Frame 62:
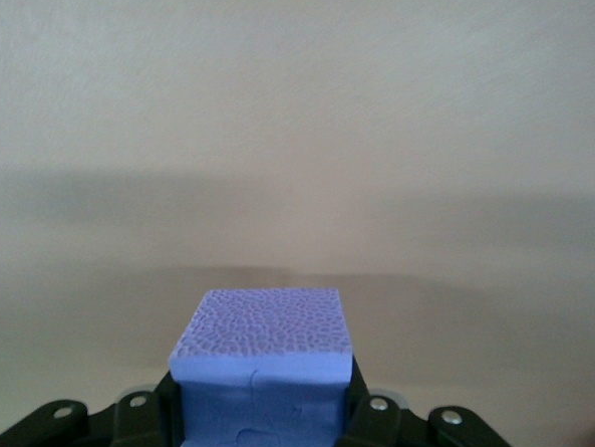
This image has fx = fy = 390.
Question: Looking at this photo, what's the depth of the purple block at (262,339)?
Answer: 0.130 metres

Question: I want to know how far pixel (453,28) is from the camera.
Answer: 0.196 metres

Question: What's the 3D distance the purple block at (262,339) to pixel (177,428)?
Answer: 0.040 metres

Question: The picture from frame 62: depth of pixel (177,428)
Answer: 0.124 metres

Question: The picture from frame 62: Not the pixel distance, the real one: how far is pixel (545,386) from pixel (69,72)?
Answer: 0.337 metres

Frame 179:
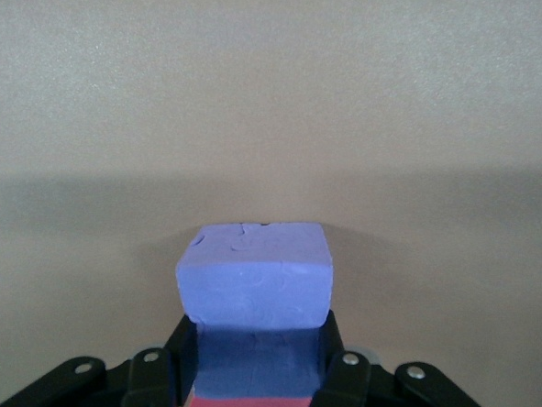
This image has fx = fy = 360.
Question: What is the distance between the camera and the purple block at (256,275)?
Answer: 0.130 metres

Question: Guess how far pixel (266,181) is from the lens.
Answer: 0.181 metres

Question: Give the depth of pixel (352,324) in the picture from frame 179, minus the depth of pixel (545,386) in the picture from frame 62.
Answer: -0.047 metres

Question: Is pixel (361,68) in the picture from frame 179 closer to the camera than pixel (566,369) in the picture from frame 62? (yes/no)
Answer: yes

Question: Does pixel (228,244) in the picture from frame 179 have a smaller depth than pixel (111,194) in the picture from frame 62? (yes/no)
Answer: yes

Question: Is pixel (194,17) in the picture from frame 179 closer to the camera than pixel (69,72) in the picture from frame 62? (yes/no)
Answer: yes

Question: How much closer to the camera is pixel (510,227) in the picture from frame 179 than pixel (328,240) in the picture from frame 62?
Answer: 0.044 metres

